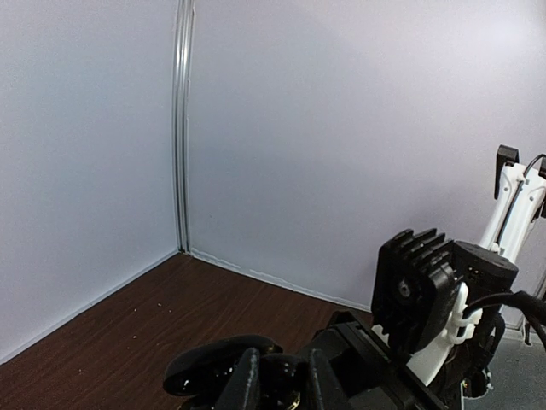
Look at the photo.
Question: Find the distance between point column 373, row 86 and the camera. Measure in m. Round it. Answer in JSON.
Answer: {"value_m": 0.54}

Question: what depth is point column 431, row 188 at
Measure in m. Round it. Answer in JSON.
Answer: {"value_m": 0.55}

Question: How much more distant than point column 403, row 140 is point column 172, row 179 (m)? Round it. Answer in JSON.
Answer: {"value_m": 0.25}

